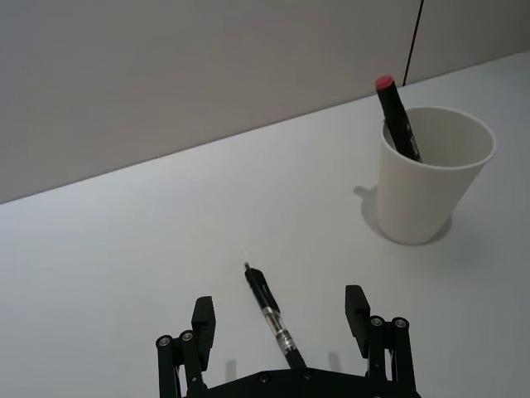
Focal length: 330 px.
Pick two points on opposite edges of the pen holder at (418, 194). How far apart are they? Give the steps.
Physical span ≈ 12.7 cm
Edges: (378, 225), (459, 111)
Span in the image = sqrt((459 - 378)^2 + (225 - 111)^2) = 140 px
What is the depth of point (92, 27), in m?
0.34
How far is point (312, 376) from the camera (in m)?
0.12
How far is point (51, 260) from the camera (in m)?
0.34
